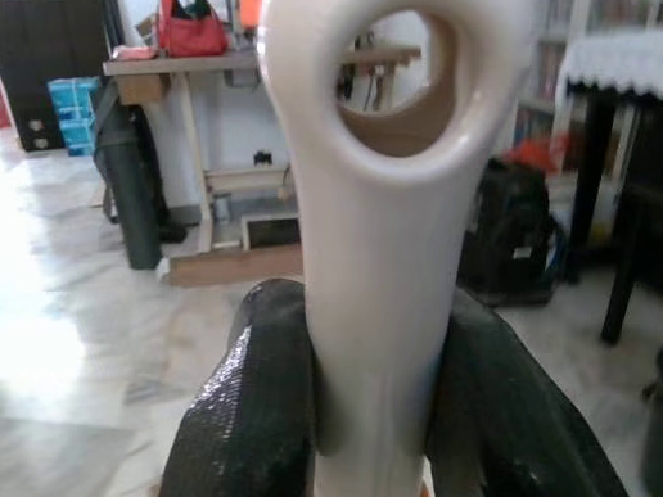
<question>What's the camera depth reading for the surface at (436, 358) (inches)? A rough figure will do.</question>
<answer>roughly 3 inches</answer>
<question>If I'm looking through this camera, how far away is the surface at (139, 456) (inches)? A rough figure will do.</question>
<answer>roughly 43 inches</answer>
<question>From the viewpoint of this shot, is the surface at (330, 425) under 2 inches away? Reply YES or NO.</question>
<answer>NO</answer>
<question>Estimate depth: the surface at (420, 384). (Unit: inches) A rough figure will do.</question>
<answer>roughly 3 inches</answer>
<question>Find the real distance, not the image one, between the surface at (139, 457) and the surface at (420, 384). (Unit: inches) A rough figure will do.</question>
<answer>roughly 46 inches</answer>
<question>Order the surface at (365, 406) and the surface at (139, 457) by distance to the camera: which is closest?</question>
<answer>the surface at (365, 406)</answer>
